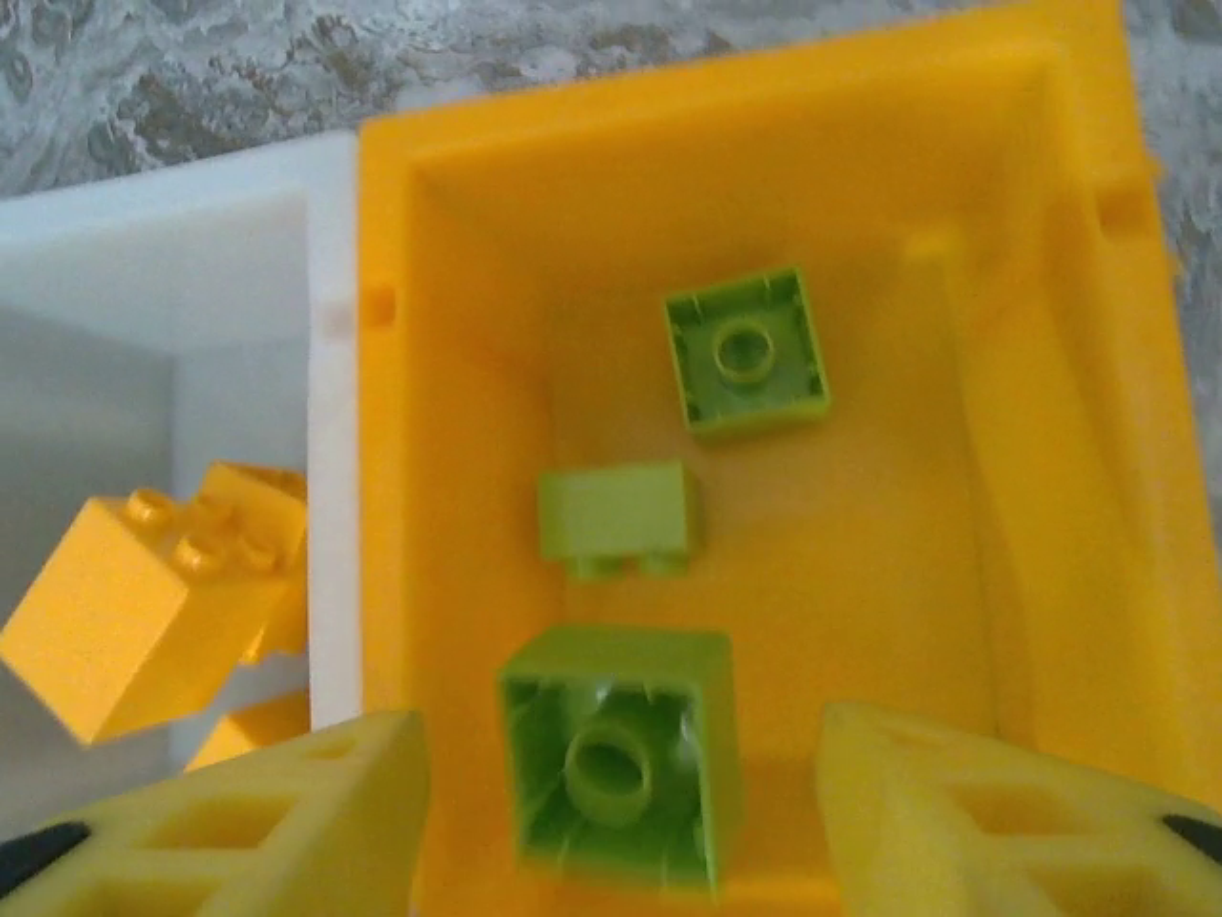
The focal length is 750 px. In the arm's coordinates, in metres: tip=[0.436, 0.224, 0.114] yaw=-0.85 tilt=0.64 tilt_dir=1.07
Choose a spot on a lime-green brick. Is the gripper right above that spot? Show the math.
Lime-green brick: pixel (615, 757)
Going straight down, the gripper lands at: (667, 702)
Error right in the image ≈ -0.009 m
Error up in the image ≈ -0.009 m
Image right, in the arm's axes = (cos(yaw), sin(yaw)) = (cos(-0.85), sin(-0.85)) = (0.660, -0.751)
Image up, in the arm's axes = (-sin(yaw), cos(yaw)) = (0.751, 0.660)
Move = error right × image right + error up × image up = -0.009 × (0.660, -0.751) + (-0.009) × (0.751, 0.660) = (-0.013, 0.001) m
New position = tip + move = (0.436, 0.224) + (-0.013, 0.001) = (0.423, 0.225) m
Length of the move = √((-0.013)² + 0.001²) = 0.013 m
Lined up (within 0.02 m)? 0.013 < 0.02, so yes
